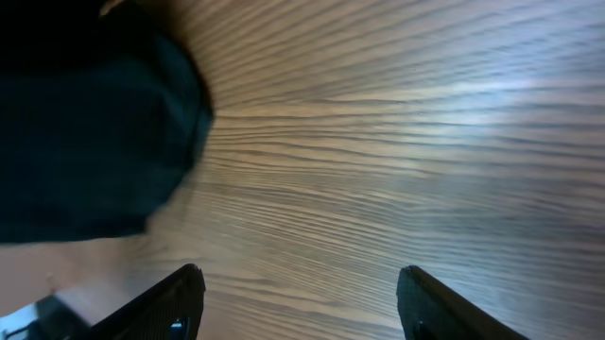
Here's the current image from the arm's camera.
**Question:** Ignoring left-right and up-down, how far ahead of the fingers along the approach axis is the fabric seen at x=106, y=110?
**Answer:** About 187 mm, forward only.

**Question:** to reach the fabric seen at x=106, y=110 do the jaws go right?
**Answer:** No.

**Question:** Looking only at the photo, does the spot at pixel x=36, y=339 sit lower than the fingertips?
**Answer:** Yes.

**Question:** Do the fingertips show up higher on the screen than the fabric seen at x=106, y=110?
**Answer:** No.

